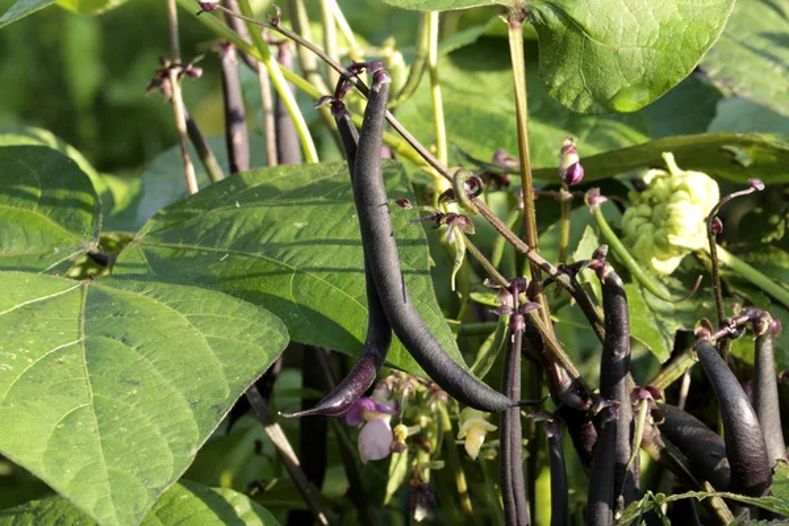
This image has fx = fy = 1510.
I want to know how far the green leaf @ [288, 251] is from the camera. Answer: 52.7 centimetres
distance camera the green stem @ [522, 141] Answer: 49.6 centimetres
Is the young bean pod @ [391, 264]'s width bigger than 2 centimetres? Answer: no
